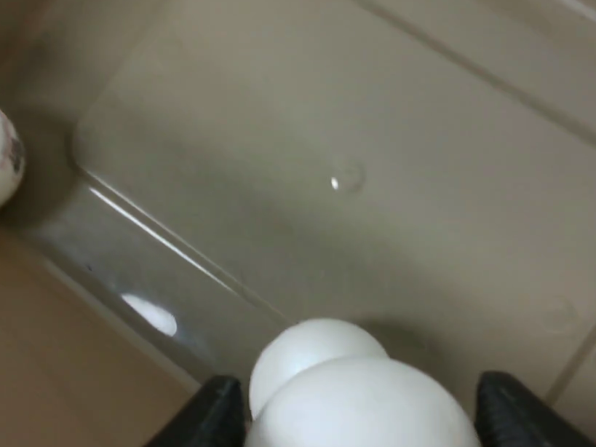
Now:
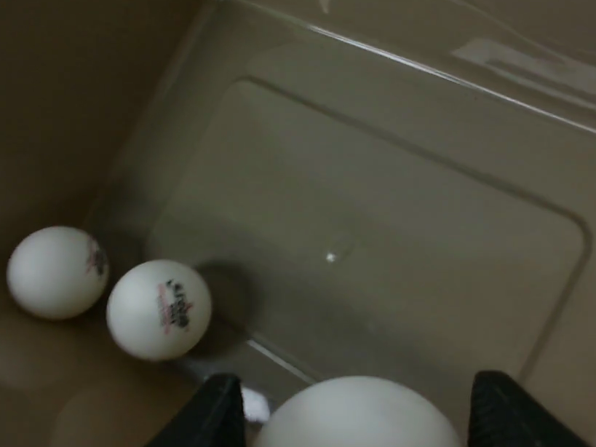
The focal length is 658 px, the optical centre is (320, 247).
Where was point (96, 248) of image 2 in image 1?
[13, 134]
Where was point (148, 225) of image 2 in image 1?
[80, 107]
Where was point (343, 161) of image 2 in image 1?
[368, 61]
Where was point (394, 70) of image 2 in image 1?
out of view
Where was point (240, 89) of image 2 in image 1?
out of view
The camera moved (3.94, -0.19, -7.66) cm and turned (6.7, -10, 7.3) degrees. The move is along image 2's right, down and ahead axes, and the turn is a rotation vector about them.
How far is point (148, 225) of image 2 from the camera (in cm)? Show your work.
Match in image 1: (80, 107)
Lens distortion: small
With the camera's turn undone = (80, 107) rotated by (-6.7, 10, -7.3) degrees = (196, 213)
Disparity in x = 196 − 148 = 48 px
Pixels from centre = 196 − 320 = -124 px
Depth = (focal length × move right − pixels from centre × move ahead) / disparity = (658 × 3.94 − (-124) × (-7.66)) / 48 = (2592.52 − 949.84) / 48 = 1642.68 / 48 = 34.2 cm
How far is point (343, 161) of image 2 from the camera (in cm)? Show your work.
Match in image 1: (368, 61)
Lens distortion: small
With the camera's turn undone = (368, 61) rotated by (-6.7, 10, -7.3) degrees = (464, 126)
Disparity in x = 464 − 343 = 121 px
Pixels from centre = 464 − 320 = 144 px
Depth = (focal length × move right − pixels from centre × move ahead) / disparity = (658 × 3.94 − 144 × (-7.66)) / 121 = (2592.52 − (-1103.04)) / 121 = 3695.56 / 121 = 30.5 cm
